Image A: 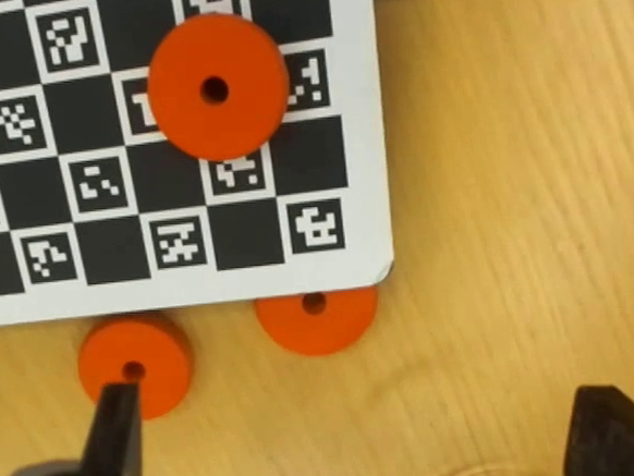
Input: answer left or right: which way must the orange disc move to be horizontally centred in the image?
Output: right
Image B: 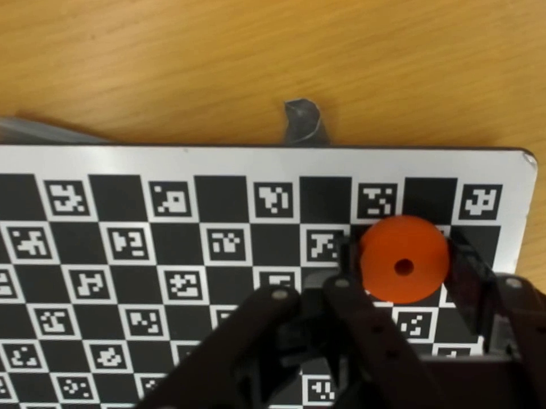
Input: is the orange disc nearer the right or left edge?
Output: right
